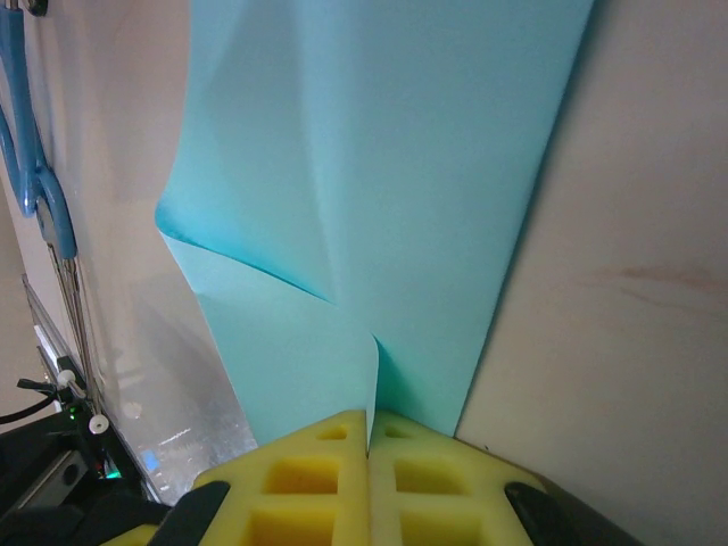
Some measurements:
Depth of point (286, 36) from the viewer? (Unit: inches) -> 3.2 in
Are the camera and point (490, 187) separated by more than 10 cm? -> no
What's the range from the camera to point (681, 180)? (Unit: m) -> 0.046 m
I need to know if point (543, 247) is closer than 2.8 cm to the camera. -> no
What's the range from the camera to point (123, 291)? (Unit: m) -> 0.220 m
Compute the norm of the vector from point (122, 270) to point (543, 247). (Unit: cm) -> 20.7 cm
